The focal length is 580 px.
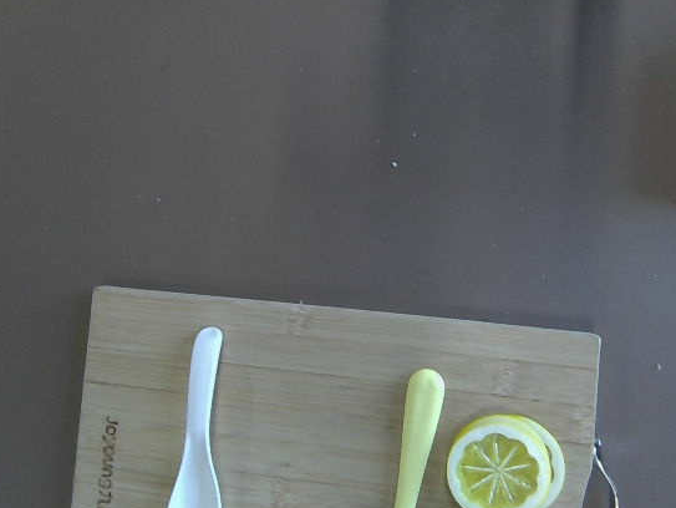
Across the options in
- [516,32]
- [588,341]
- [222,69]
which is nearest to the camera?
[588,341]

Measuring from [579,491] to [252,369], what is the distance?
211 mm

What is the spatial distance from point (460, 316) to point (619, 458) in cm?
12.8

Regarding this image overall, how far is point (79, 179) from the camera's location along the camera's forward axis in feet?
1.364

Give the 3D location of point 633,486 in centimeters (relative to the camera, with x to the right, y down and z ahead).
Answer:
(18.0, 14.2, 34.7)

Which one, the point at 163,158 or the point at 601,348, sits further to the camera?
the point at 163,158

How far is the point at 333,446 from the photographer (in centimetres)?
36.0

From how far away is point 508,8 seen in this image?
0.372 m

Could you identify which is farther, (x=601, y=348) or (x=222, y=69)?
(x=222, y=69)

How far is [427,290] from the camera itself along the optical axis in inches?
14.64

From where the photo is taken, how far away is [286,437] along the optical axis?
0.365 metres

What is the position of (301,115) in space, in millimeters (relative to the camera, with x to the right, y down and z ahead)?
(-24, -94, 391)

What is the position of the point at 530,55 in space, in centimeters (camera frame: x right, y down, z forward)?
(12.4, -12.8, 36.8)

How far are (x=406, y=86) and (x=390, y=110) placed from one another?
0.019m

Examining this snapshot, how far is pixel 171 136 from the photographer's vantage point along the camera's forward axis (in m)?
0.406

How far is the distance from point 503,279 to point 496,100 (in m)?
0.116

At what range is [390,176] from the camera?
0.379m

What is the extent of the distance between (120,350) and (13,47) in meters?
0.240

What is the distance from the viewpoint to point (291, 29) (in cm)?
39.5

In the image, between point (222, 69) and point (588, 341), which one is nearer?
point (588, 341)

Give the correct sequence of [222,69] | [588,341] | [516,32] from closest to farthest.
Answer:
[588,341] < [516,32] < [222,69]

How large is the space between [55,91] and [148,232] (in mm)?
127

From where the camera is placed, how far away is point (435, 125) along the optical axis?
37.6cm
